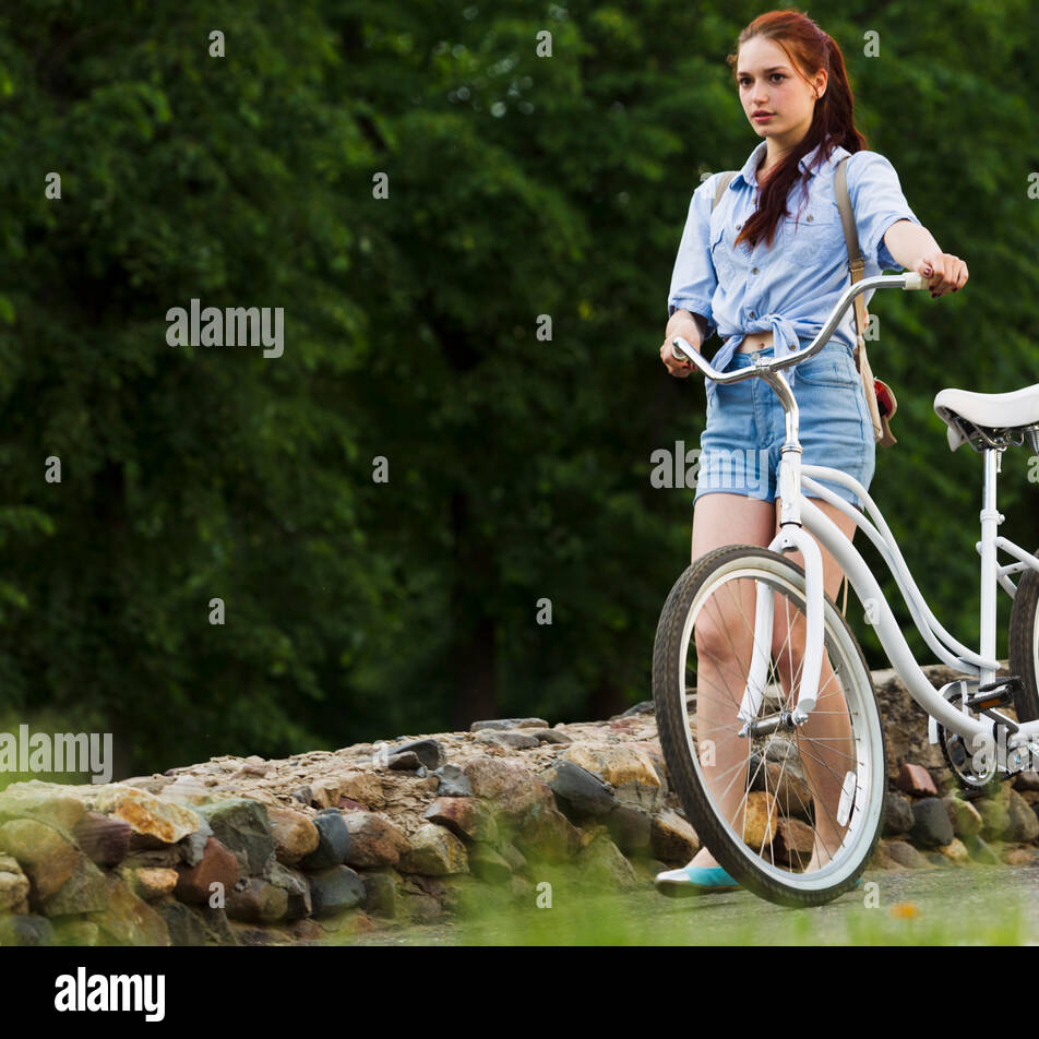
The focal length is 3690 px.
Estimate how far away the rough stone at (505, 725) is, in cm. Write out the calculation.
Opposite edges: (469, 727), (548, 722)
Actual size ≈ 26.0 cm
Size in pixels = √((548 − 469)² + (727 − 722)²) = 79 px
Distance from the camera = focal length × actual size ÷ size in pixels = 3690 × 26.0 ÷ 79 = 1214.4 cm
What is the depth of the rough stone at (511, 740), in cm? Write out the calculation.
Opposite edges: (475, 739), (539, 739)
Actual size ≈ 19.3 cm
Size in pixels = 539 − 475 = 64 px
Distance from the camera = focal length × actual size ÷ size in pixels = 3690 × 19.3 ÷ 64 = 1112.8 cm
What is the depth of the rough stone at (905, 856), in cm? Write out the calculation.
Opposite edges: (887, 842), (928, 868)
Actual size ≈ 15.1 cm
Size in pixels = √((928 − 887)² + (868 − 842)²) = 49 px
Distance from the camera = focal length × actual size ÷ size in pixels = 3690 × 15.1 ÷ 49 = 1137.1 cm
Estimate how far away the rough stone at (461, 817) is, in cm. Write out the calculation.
Opposite edges: (434, 799), (497, 838)
Actual size ≈ 19.5 cm
Size in pixels = √((497 − 434)² + (838 − 799)²) = 74 px
Distance from the camera = focal length × actual size ÷ size in pixels = 3690 × 19.5 ÷ 74 = 972.4 cm
